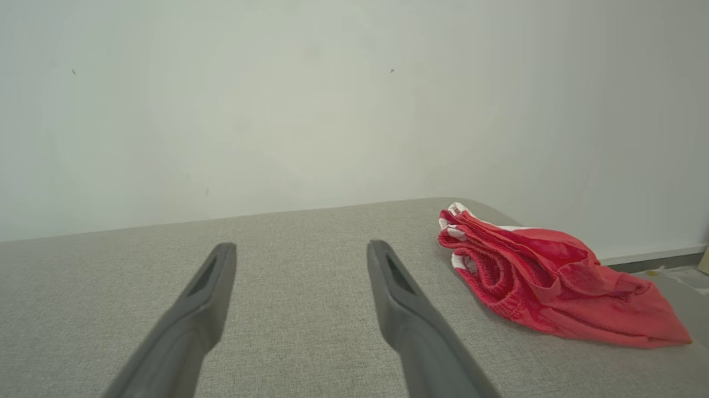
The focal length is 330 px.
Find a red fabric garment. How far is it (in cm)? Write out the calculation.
Position in the image: (534, 275)
Edges: (550, 333), (576, 239)
Size in the image = √((576 − 550)² + (333 − 239)²) = 98 px
True size ≈ 7.7 cm
Depth = focal length × true size ÷ size in the image = 330 × 7.7 ÷ 98 = 25.9 cm
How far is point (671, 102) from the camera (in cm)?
65.2
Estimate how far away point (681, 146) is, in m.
0.696
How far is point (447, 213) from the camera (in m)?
0.359
